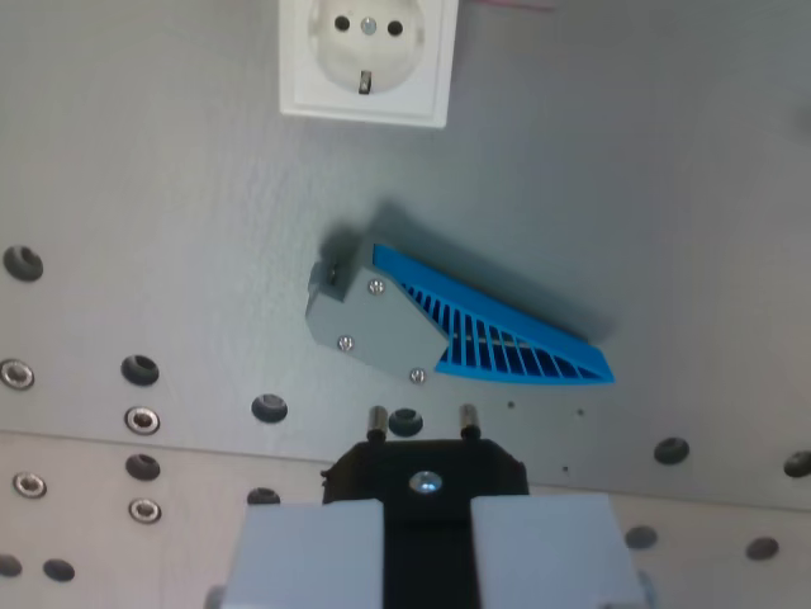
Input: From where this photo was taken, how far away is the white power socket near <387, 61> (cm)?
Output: Roughly 27.9 centimeters.
